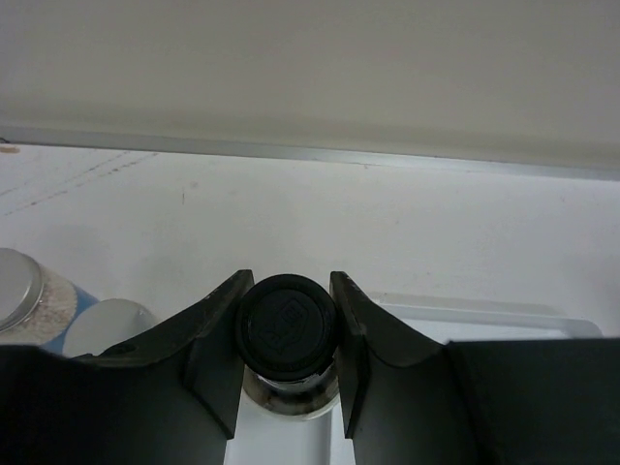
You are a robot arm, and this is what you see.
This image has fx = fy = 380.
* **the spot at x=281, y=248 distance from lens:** 43 centimeters.
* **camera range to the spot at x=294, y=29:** 35 centimeters.
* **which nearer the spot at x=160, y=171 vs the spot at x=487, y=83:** The spot at x=487, y=83.
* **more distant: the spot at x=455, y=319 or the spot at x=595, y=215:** The spot at x=595, y=215.
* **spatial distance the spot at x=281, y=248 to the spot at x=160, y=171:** 18 centimeters.
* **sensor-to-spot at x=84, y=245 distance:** 42 centimeters.
